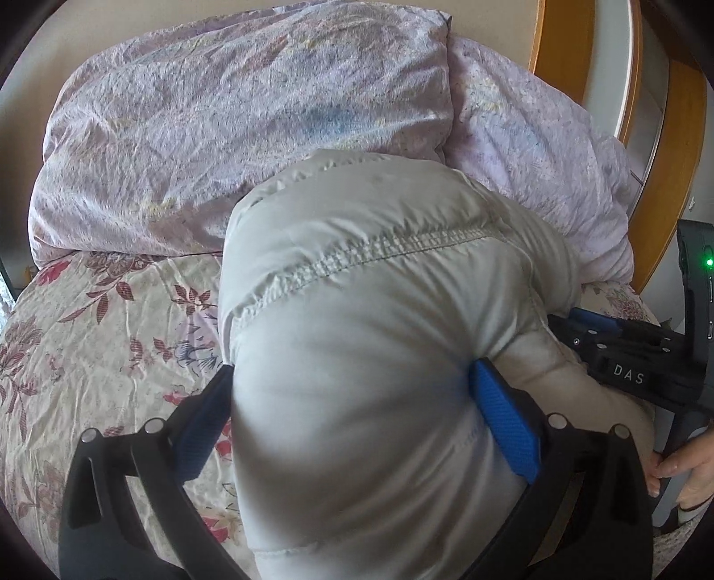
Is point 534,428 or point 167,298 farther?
point 167,298

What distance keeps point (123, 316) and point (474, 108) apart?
45.0 centimetres

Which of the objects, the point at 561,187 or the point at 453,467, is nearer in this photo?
the point at 453,467

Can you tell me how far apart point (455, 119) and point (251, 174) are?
255 mm

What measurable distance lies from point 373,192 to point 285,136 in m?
0.187

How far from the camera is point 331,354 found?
3.45 inches

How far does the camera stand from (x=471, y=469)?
7.9 cm

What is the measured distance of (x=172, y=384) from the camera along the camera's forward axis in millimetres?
155

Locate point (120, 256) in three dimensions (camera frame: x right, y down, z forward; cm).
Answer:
(-28.4, -4.3, 23.9)

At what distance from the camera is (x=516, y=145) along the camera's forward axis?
27.7 cm

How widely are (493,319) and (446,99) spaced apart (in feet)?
0.947

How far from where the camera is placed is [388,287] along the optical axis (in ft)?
0.319

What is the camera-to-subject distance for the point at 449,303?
4.05 inches

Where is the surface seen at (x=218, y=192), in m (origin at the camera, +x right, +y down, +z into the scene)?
(-0.130, -0.094, 0.225)

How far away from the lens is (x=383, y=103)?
0.233 meters

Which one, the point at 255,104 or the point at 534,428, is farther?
the point at 255,104

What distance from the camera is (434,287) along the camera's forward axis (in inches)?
4.01

